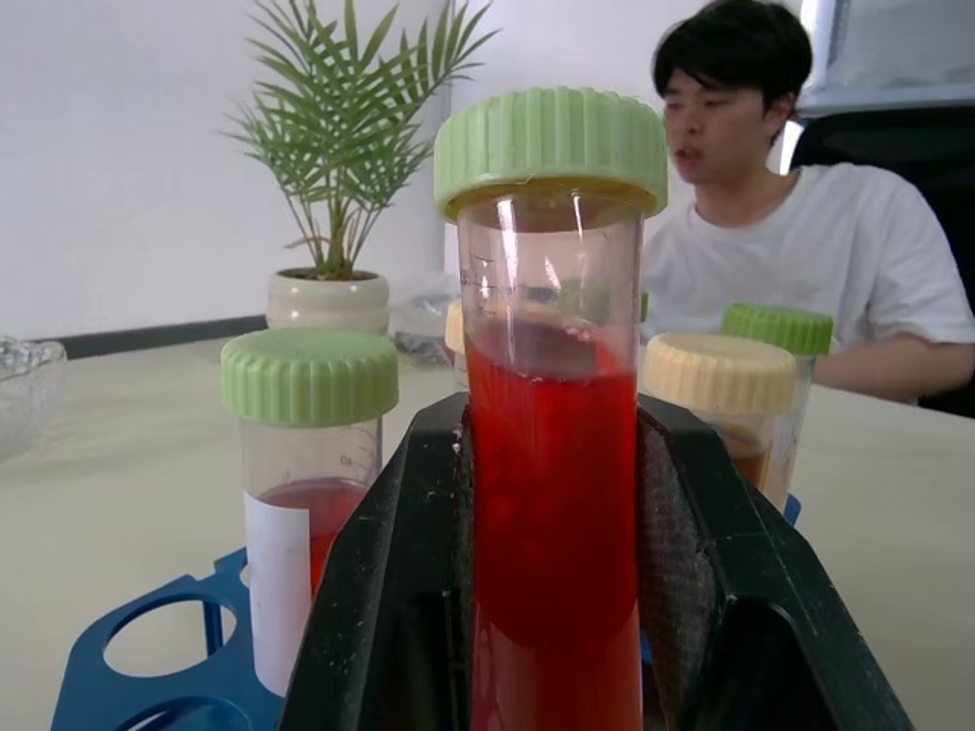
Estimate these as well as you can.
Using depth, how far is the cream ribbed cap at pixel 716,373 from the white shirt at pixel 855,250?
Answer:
about 0.83m
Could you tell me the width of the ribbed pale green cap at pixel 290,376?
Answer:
about 0.03m
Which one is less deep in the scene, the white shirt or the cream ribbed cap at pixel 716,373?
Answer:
the cream ribbed cap
